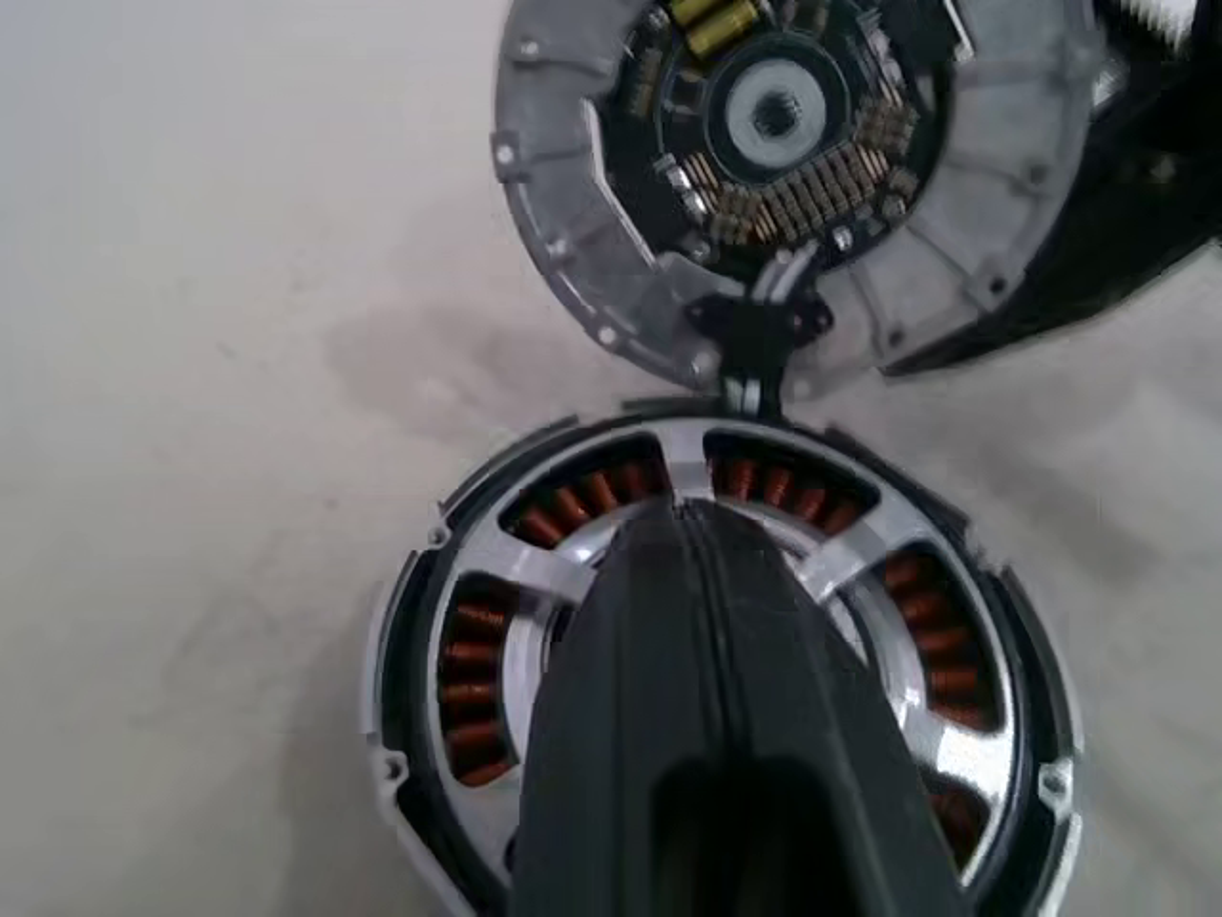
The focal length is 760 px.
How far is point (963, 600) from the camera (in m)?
0.102
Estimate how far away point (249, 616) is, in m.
0.127
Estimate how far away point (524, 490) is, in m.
0.109
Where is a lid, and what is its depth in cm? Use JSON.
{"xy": [694, 148], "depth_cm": 11.2}
